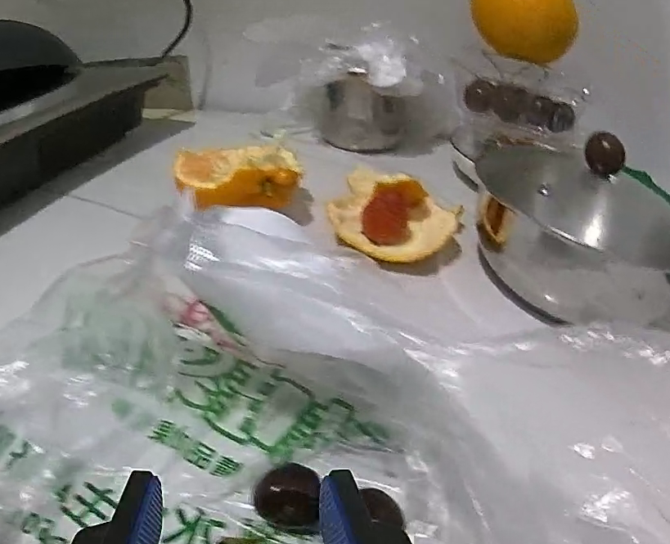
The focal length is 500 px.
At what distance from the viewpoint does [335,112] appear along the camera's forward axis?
1.655ft

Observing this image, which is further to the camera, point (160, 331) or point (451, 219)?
point (451, 219)

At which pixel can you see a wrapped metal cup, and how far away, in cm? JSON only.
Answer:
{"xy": [361, 102], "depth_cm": 47.3}

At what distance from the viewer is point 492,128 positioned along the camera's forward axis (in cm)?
42.9

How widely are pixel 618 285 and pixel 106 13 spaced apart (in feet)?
2.25

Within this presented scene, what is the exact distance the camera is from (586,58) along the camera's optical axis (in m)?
0.48

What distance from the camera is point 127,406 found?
211 mm

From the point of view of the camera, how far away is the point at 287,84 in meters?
0.60

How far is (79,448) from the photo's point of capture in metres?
0.19

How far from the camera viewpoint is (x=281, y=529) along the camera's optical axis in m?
0.17

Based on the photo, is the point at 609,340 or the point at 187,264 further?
the point at 609,340

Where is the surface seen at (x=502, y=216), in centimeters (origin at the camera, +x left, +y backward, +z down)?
(-10.8, -31.2, -3.8)

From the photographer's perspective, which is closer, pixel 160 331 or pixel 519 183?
pixel 160 331

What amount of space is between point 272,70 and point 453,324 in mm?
439

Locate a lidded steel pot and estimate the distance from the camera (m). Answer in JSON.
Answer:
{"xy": [583, 242], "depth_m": 0.255}

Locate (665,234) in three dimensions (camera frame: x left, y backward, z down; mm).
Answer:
(-218, -279, -33)

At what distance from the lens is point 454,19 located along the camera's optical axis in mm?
504

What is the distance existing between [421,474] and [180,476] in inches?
3.88

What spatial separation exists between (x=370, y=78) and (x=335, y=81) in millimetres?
41

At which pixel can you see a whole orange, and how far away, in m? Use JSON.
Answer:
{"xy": [523, 11], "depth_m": 0.350}
